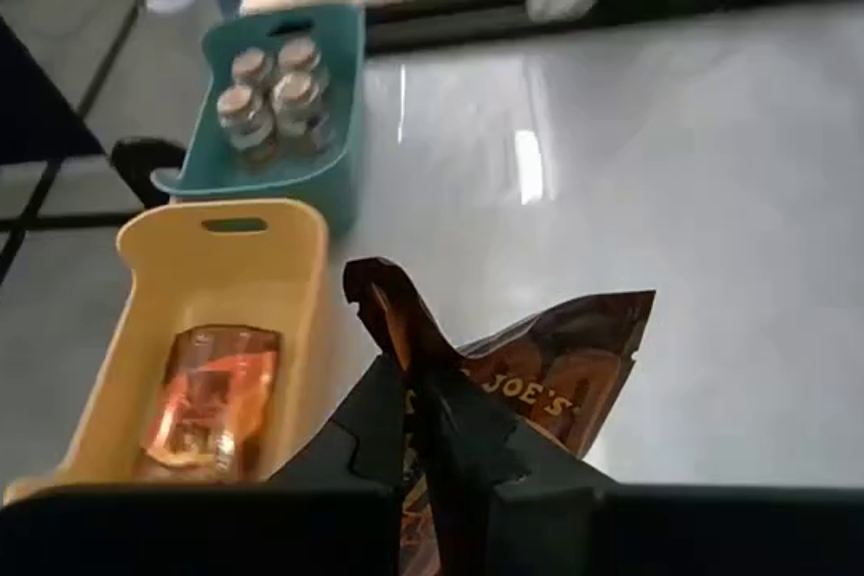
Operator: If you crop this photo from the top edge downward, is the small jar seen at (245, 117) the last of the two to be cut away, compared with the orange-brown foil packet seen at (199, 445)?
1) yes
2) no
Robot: 2
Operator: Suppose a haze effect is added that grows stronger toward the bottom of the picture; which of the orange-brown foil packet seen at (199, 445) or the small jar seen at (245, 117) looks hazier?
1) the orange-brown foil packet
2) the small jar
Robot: 1
